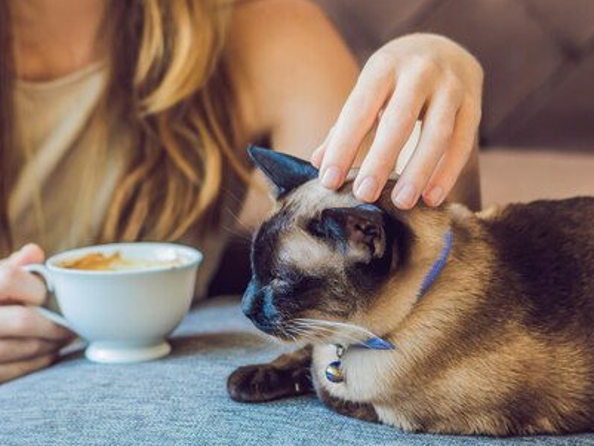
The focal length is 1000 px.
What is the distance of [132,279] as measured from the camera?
2.86ft

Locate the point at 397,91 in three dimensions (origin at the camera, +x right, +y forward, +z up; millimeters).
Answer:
(74, 733, 97)

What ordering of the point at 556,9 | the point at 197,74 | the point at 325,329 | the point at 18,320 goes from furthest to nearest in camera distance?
1. the point at 556,9
2. the point at 197,74
3. the point at 18,320
4. the point at 325,329

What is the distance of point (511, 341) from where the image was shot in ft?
2.36

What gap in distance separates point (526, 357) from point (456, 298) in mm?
65

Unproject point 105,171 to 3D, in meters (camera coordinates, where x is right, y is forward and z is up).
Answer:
(-0.24, 1.24, 0.06)

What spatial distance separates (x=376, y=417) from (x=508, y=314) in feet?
0.43

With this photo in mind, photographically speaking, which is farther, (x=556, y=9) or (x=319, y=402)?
(x=556, y=9)

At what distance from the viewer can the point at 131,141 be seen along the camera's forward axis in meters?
1.23

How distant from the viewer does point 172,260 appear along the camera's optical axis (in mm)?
966

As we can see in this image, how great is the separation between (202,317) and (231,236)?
22 centimetres

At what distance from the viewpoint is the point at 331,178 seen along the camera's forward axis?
2.29 ft

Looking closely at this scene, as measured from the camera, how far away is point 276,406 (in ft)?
2.64

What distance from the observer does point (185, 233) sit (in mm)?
1241

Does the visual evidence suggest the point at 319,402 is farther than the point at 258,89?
No

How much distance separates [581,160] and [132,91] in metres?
0.65

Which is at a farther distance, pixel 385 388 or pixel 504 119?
pixel 504 119

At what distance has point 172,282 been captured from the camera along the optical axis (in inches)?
35.6

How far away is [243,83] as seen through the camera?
127cm

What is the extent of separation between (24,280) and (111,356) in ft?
0.35

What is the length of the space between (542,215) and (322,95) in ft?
1.52

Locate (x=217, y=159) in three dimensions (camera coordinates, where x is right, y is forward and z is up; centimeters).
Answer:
(-9, 118, 7)

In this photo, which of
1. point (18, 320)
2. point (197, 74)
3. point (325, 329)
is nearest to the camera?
point (325, 329)
